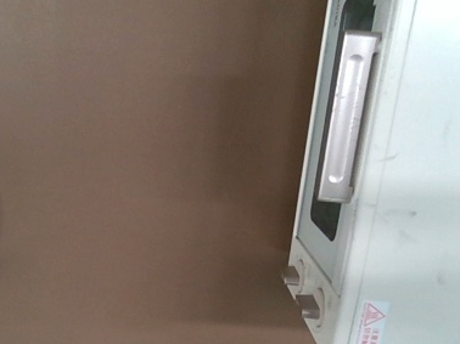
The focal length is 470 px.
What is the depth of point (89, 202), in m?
0.58
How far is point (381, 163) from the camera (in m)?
0.35
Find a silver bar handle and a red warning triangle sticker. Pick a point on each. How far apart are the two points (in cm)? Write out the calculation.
Silver bar handle: at (359, 44), depth ≈ 35.1 cm
Red warning triangle sticker: at (372, 314), depth ≈ 38.9 cm
Offset in the image plane ≈ 21.4 cm
Depth offset = 38.9 − 35.1 = 3.8 cm
Distance = √(offset in the image plane² + depth offset²) = √(21.4² + 3.8²) = 21.7 cm
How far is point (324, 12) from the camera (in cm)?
52.5
